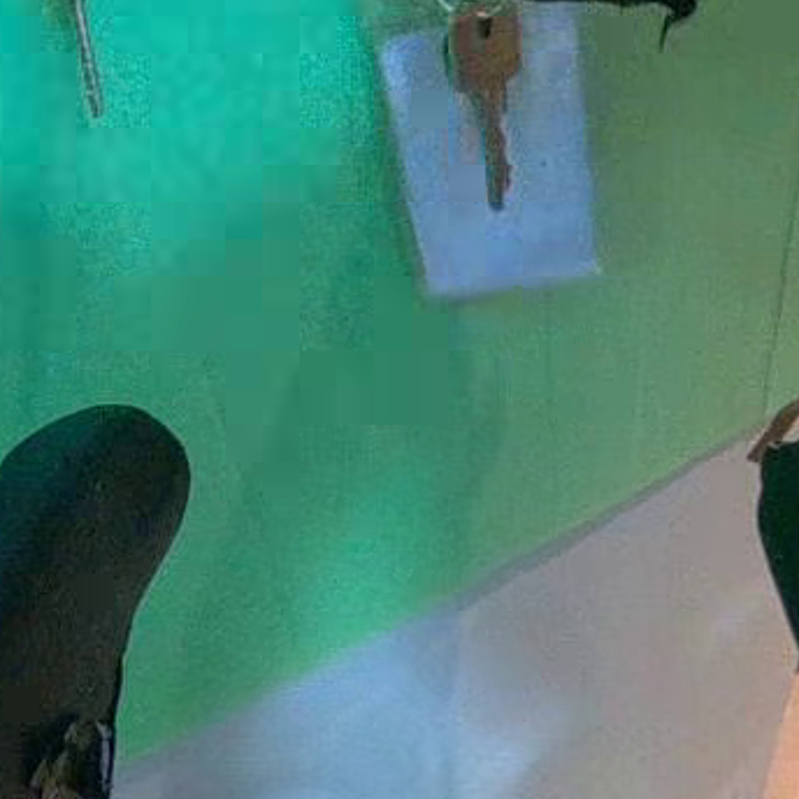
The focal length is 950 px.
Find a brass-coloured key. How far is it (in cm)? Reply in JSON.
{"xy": [484, 45], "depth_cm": 25.0}
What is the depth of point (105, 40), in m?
0.204
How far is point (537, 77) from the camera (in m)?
0.264
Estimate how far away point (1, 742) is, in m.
0.064
